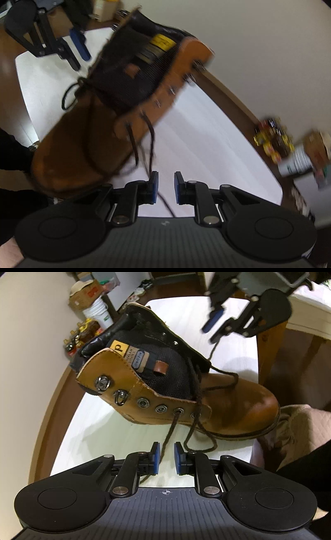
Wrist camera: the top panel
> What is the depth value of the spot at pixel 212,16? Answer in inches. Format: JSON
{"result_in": 44.8}
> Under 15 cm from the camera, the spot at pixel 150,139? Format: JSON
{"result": false}
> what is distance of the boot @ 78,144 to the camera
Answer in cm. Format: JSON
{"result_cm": 17.5}
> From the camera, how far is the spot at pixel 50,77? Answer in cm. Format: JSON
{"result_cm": 21.8}
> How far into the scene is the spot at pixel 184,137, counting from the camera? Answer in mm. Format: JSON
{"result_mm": 303}
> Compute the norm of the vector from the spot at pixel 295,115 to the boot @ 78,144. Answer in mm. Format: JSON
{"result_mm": 1923}
